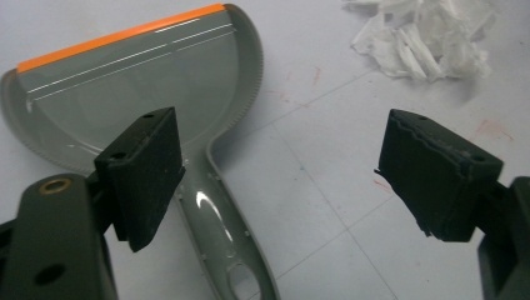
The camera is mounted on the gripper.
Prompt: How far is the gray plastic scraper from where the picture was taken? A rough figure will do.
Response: around 197 millimeters

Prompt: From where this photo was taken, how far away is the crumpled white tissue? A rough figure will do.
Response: around 223 millimeters

